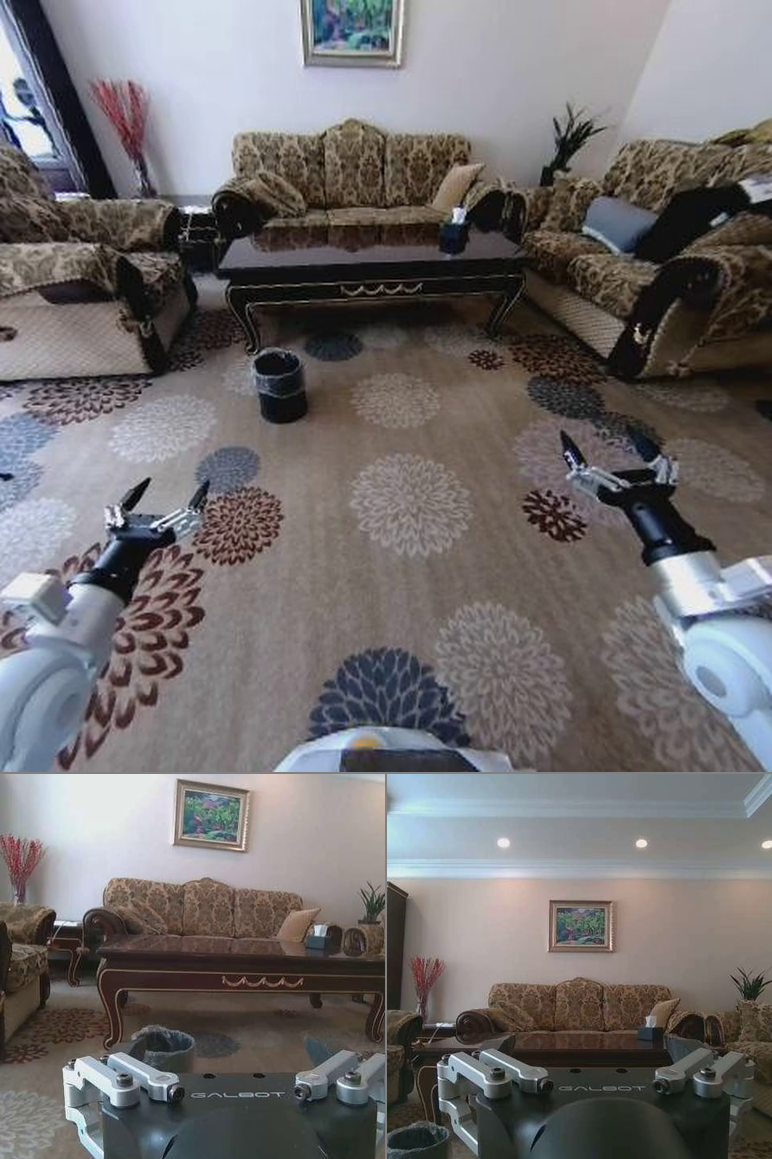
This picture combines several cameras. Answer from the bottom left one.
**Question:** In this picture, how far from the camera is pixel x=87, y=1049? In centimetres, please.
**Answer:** 173.4 cm.

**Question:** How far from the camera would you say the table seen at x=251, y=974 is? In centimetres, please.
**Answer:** 179.4 cm.

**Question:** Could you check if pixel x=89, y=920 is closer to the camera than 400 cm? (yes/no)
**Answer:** Yes.

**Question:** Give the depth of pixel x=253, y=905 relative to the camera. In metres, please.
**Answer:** 3.557 m.

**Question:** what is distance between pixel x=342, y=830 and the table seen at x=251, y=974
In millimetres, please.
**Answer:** 3047 mm.

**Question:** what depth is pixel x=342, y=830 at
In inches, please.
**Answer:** 153.7 in.

